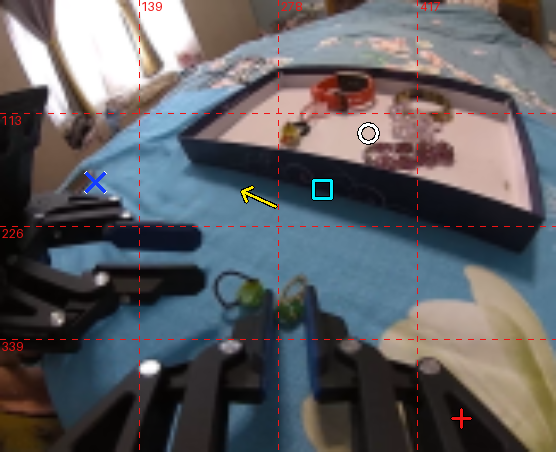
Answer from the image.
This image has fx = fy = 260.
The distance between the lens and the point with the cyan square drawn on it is 173 millimetres.
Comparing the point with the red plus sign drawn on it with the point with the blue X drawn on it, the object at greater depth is the point with the blue X drawn on it.
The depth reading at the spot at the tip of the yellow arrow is 199 millimetres.
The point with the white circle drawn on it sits 208 millimetres from the camera.
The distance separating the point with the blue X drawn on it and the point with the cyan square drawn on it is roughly 339 millimetres.
